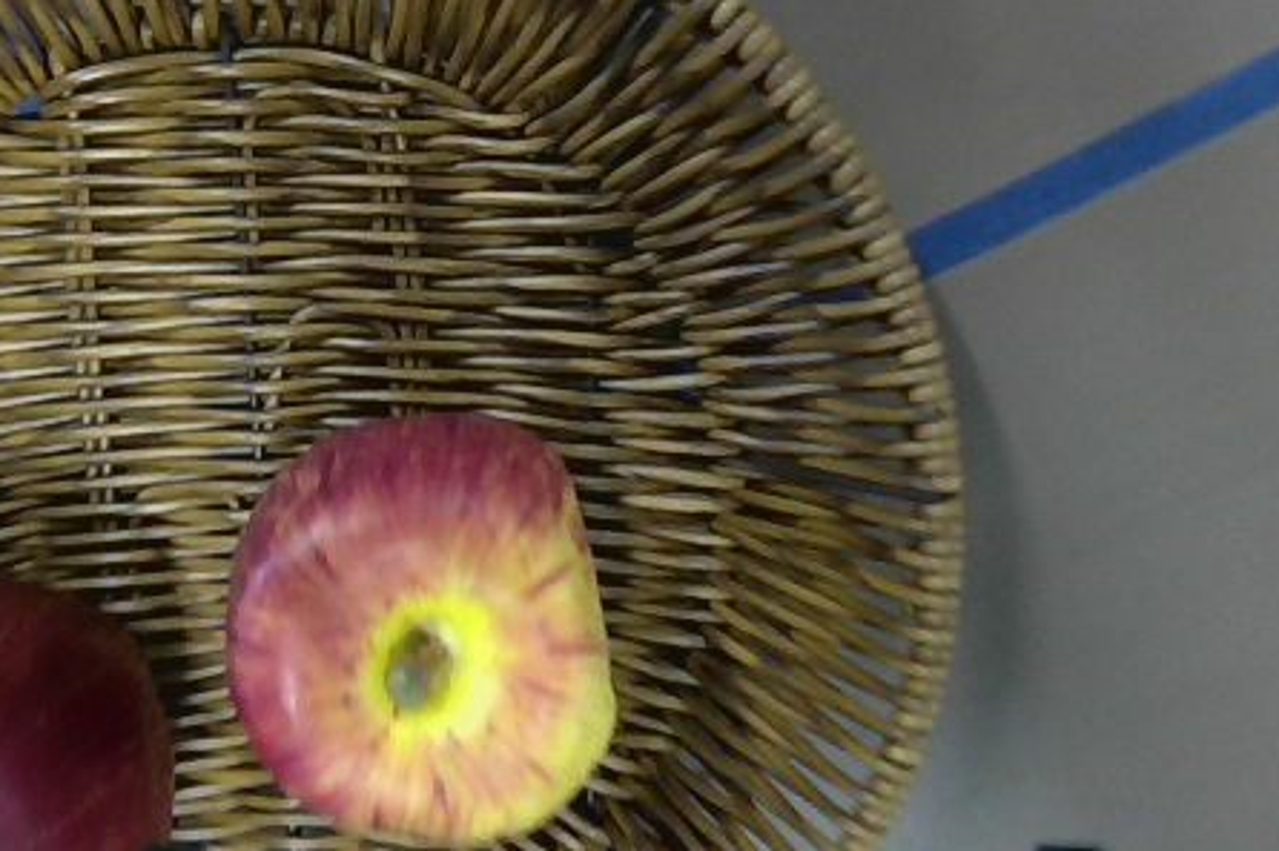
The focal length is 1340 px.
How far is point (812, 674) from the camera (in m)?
0.27
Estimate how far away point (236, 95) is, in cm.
25.9
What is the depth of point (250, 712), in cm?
22.7
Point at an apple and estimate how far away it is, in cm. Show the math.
Location: (411, 626)
Endpoints: (389, 418), (439, 842)
Apparent size = √((439 - 389)² + (842 - 418)²) = 427 px
Real size ≈ 7.3 cm
Depth = focal length · real size / apparent size = 1340 · 7.3 / 427 = 22.9 cm
